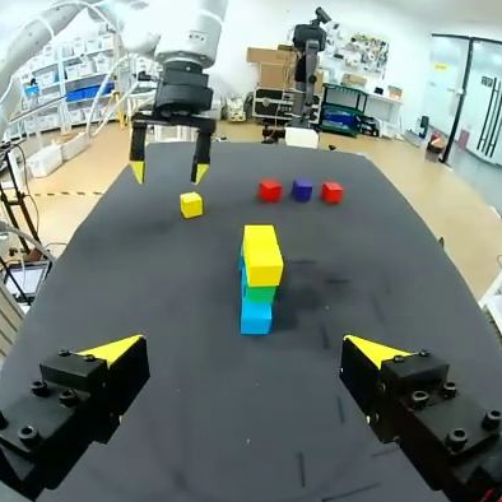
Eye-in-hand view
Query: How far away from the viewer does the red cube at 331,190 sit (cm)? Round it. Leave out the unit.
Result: 51
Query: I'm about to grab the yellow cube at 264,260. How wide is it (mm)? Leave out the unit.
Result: 33
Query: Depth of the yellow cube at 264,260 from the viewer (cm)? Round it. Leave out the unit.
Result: 25
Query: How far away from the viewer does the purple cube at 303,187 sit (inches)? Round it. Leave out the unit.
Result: 20
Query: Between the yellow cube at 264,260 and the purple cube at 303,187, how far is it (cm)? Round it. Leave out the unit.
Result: 30
